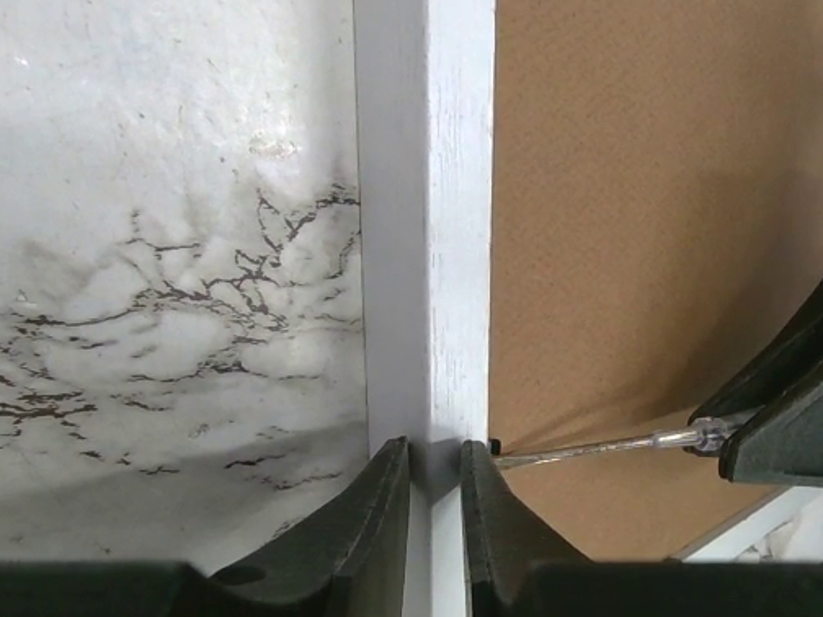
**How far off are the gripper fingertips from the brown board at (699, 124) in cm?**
13.6

